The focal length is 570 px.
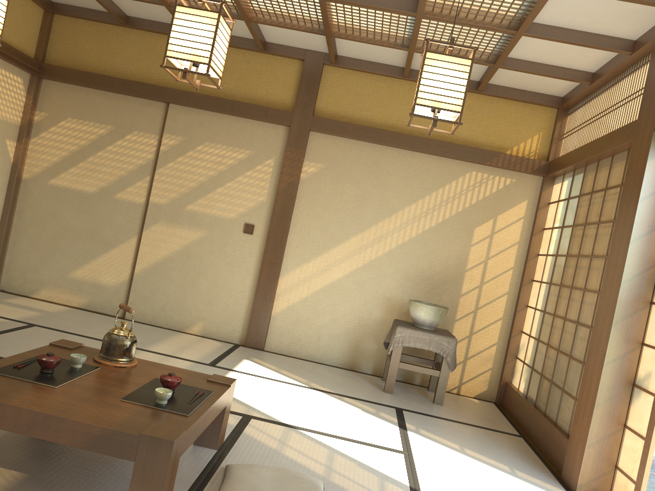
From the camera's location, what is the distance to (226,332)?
5686 mm

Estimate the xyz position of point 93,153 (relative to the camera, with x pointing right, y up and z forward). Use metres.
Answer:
(-2.40, 0.94, 5.82)

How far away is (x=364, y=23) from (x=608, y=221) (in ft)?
7.84

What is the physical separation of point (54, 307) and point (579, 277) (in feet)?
15.6

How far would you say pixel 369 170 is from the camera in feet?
18.4

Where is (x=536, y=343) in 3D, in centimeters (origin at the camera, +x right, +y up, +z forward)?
(181, -85, 491)

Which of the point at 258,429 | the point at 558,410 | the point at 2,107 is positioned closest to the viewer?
the point at 258,429

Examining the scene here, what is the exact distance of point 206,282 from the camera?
570 cm

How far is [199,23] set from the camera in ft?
8.54

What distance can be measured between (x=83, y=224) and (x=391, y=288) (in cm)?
321

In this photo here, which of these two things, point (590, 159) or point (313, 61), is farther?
point (313, 61)

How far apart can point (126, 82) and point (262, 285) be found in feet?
8.08

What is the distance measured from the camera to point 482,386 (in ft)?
18.1

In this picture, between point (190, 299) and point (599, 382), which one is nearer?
point (599, 382)

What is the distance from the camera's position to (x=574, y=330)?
13.7 ft

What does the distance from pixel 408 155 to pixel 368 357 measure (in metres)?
2.03

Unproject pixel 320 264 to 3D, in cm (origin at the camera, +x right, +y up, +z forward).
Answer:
(-7, -19, 562)

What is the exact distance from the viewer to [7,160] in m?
5.69

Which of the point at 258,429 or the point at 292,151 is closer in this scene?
the point at 258,429

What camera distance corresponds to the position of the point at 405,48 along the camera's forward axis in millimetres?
4771

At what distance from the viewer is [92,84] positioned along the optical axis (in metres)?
5.72

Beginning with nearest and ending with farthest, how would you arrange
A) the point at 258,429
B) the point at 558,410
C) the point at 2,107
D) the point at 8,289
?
the point at 258,429, the point at 558,410, the point at 2,107, the point at 8,289

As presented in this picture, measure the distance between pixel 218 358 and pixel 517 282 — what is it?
2907 millimetres
